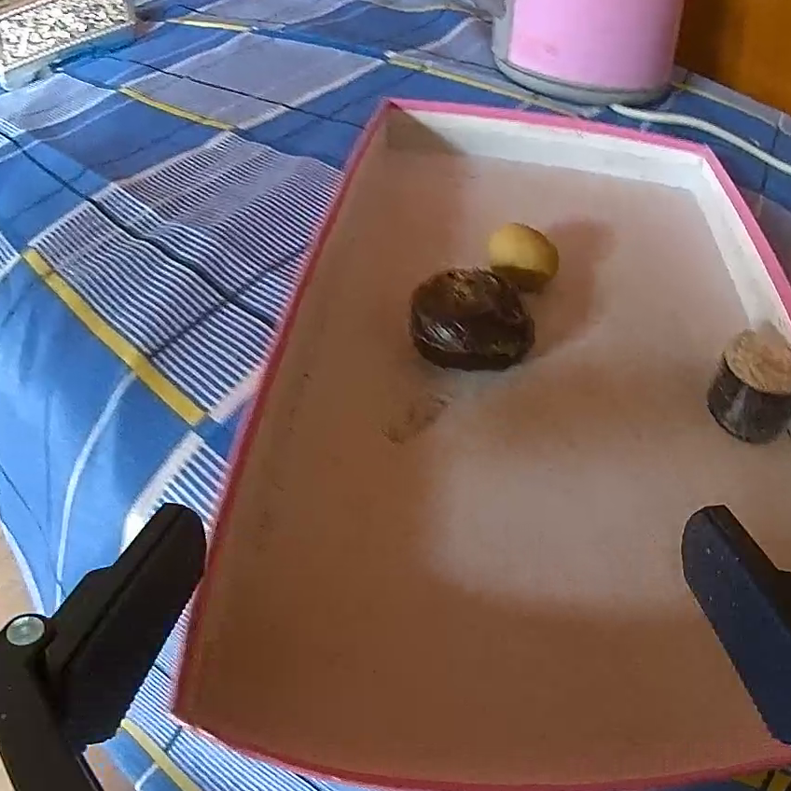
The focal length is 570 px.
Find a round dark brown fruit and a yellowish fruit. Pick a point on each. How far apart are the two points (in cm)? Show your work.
Round dark brown fruit: at (470, 322), depth ≈ 19.0 cm
Yellowish fruit: at (521, 255), depth ≈ 22.6 cm
Offset in the image plane ≈ 3.6 cm
Depth offset = 22.6 − 19.0 = 3.6 cm
Distance = √(offset in the image plane² + depth offset²) = √(3.6² + 3.6²) = 5.1 cm
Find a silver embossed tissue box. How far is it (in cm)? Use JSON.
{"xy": [45, 19], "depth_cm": 41.2}
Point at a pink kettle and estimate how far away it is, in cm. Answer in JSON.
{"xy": [584, 6], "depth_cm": 34.4}
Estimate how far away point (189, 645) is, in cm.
10.6
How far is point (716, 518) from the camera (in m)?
0.10
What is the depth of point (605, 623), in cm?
14.2
